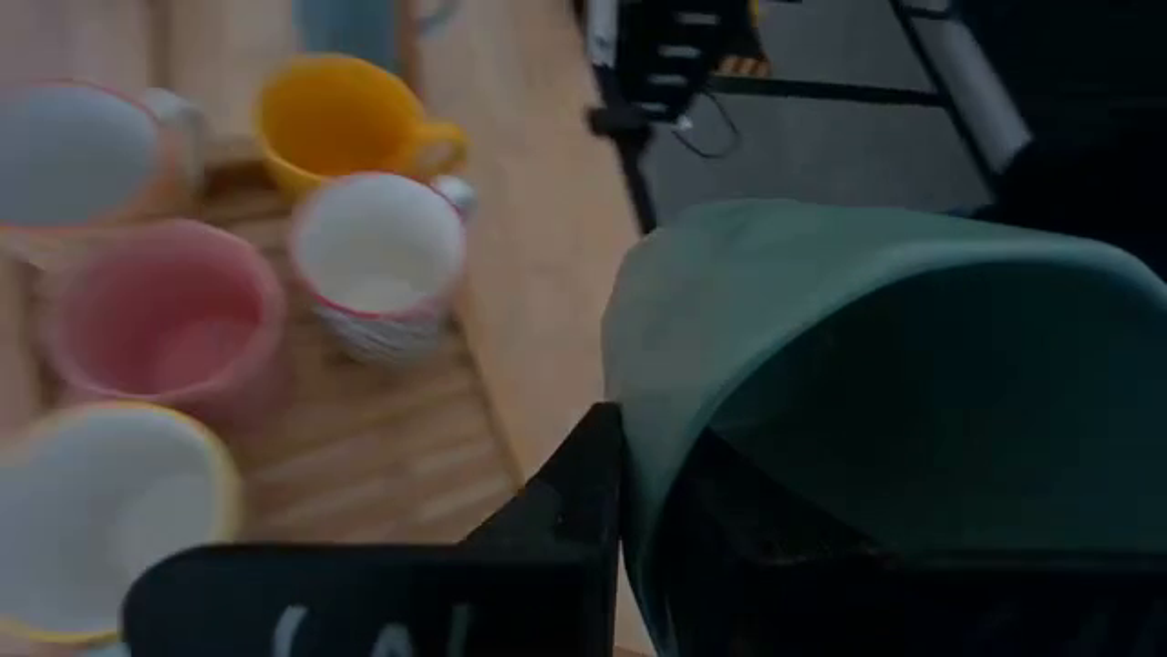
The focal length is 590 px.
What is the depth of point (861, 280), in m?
0.075
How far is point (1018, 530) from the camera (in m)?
0.115
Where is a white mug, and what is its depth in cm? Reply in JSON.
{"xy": [378, 234], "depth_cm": 30.3}
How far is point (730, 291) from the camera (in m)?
0.098
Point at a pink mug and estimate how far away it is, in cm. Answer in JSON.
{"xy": [168, 309], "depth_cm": 31.9}
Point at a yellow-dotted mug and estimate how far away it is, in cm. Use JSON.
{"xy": [341, 125], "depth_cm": 35.4}
